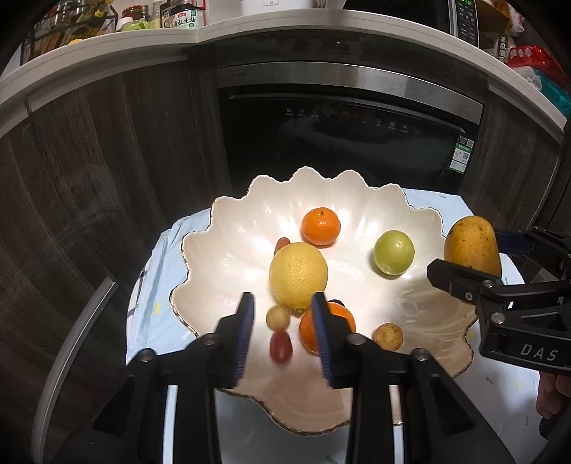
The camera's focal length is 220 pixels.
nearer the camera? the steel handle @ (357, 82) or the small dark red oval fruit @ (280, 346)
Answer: The small dark red oval fruit
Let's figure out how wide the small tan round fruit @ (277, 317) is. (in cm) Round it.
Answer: 2 cm
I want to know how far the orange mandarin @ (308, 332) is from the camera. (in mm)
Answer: 155 mm
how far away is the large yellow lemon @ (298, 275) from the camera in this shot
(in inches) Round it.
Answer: 7 in
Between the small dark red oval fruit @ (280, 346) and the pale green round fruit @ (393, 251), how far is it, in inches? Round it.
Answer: 6 in
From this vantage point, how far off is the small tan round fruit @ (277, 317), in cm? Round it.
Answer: 18 cm
